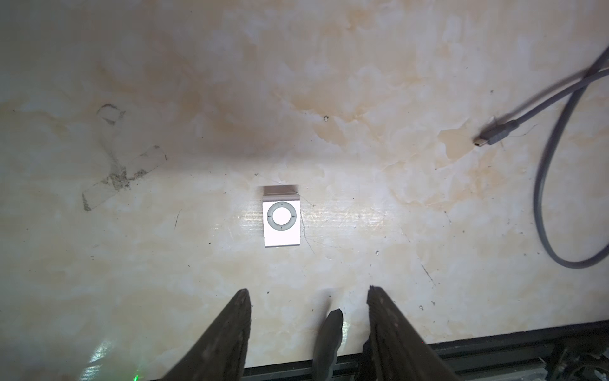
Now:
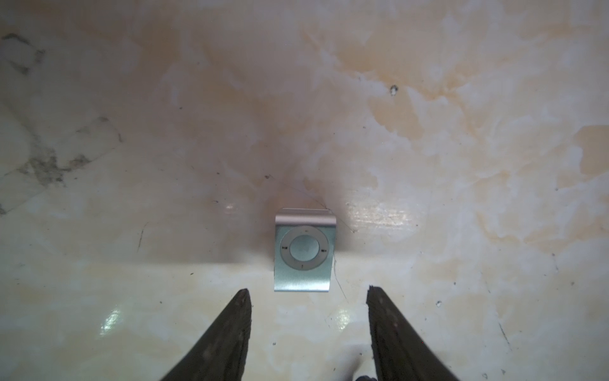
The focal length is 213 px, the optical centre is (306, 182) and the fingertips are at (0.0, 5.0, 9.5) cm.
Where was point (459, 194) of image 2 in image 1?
[376, 177]
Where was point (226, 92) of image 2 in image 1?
[229, 126]
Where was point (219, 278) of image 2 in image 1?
[228, 245]
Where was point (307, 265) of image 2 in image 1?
[284, 227]
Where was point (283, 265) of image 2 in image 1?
[269, 228]
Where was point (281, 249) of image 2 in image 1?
[267, 217]
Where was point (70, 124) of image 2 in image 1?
[136, 151]
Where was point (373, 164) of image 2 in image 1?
[320, 162]
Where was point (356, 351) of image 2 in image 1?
[326, 294]
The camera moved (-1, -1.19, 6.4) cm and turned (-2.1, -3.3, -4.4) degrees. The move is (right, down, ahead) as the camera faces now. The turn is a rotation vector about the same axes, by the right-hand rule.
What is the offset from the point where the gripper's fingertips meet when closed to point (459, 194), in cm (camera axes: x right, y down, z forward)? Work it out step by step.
In image 1: (376, 177)
Lens distortion: small
Corrected for the turn = (376, 177) rotated by (2.1, 3.3, 4.4) degrees = (390, 175)
Disparity in x = 390 - 459 = -69 px
Pixels from centre = 390 - 306 = 84 px
Depth = (focal length * move right - pixels from centre * move ahead) / disparity = (213 * (-1) - 84 * 6.4) / (-69) = (-213 - 537.6) / (-69) = -750.6 / (-69) = 10.9 cm
Right of the camera = (x - centre x) * depth / focal length = (459 - 306) * 10.9 / 213 = 7.8 cm
Down from the camera = (y - centre y) * depth / focal length = (194 - 182) * 10.9 / 213 = 0.6 cm
From the fingertips = (right, down, depth) - fingertips = (7.8, 0.6, 10.9) - (0.0, 5.0, 9.5) = (7.8, -4.4, 1.4) cm
Between the fingers? no
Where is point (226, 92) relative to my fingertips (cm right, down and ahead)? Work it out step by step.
In image 1: (229, 126)
Lens distortion: small, but non-square pixels can throw off triangulation
Depth by eye ≈ 8.6 cm
Right of the camera ≈ -3.2 cm
Down from the camera ≈ -3.4 cm
From the fingertips = (right, down, depth) - fingertips = (-3.2, -3.4, 8.6) - (0.0, 5.0, 9.5) = (-3.2, -8.4, -0.9) cm
Between the fingers? no
